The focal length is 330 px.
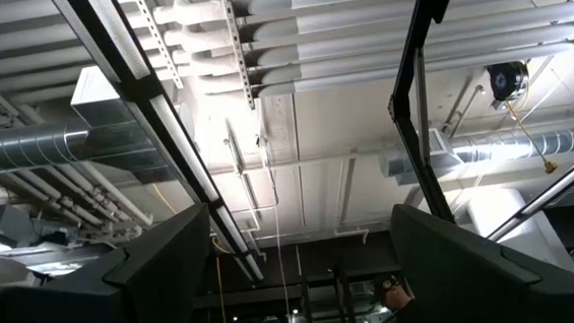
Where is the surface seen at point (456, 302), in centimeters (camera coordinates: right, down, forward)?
(3.9, 3.2, 7.7)

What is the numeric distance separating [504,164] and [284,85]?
2580 mm

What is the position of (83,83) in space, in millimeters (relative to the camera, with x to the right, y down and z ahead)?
(-1227, -469, 1929)

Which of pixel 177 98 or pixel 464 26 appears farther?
pixel 177 98

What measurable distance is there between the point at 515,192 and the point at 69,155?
14.114ft

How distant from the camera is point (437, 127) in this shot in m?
3.027

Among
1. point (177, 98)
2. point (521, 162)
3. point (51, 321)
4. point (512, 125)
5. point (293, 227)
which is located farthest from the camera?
point (293, 227)

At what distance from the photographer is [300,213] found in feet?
13.528

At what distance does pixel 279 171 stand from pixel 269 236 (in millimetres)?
1504

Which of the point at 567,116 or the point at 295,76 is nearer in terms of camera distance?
the point at 295,76

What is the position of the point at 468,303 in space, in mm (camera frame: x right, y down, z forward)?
(40, 31, 72)

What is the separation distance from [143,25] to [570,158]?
361.9 centimetres

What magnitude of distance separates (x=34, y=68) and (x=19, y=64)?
0.078m

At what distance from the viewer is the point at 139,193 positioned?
3.506 meters

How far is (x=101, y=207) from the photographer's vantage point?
136.85 inches

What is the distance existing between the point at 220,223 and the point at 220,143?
69.8 centimetres

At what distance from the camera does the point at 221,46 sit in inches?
73.92

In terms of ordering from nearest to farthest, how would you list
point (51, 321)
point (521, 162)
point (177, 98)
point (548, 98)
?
point (51, 321), point (177, 98), point (548, 98), point (521, 162)

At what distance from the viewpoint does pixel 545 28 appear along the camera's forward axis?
1.937 meters

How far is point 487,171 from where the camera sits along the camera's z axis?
3.400 meters

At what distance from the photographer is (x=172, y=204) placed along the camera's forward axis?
12.246ft

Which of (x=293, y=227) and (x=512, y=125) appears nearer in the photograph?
(x=512, y=125)

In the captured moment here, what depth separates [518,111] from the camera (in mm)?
2889
